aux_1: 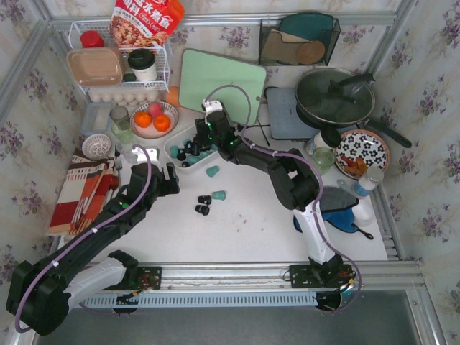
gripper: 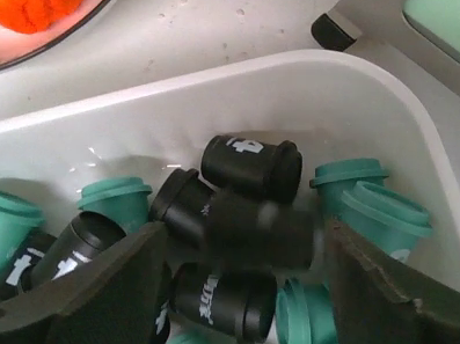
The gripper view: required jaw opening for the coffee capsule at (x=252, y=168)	0.026 m
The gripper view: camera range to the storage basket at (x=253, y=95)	0.198 m
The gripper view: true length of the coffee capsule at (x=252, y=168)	0.047 m
